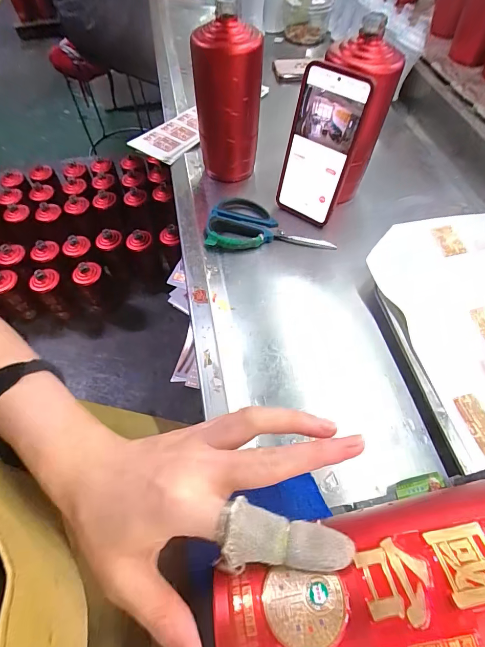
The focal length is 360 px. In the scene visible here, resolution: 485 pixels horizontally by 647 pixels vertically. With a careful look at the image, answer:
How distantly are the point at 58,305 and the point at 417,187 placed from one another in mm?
961

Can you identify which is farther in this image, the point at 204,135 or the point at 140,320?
the point at 140,320

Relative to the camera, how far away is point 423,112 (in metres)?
0.675

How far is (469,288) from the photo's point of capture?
40.7cm

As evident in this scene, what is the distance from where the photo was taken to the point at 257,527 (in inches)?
7.10

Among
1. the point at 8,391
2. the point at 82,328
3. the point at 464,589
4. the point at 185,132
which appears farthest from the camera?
the point at 82,328

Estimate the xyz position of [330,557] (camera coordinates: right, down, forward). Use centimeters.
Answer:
(4.2, 11.1, 17.0)

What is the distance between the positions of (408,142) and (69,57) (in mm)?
1375

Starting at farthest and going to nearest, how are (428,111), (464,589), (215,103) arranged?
(428,111), (215,103), (464,589)

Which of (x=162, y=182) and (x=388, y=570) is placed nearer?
(x=388, y=570)

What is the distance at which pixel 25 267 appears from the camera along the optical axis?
101.3cm

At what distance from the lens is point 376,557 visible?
17.4cm

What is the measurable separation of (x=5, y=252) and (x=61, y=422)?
979mm

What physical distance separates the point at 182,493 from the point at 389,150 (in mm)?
624

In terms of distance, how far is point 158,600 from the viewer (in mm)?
181

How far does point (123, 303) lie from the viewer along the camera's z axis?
113.7 centimetres

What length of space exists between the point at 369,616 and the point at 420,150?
2.187ft

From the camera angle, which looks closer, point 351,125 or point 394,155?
point 351,125

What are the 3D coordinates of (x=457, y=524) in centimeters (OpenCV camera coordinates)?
(10.6, 9.9, 17.6)

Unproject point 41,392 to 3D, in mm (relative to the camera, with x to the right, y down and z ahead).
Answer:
(-147, 51, 262)

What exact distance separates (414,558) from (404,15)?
0.920 metres

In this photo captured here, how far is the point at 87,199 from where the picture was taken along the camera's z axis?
115.2 cm

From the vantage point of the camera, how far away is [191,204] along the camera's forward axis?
0.494 meters
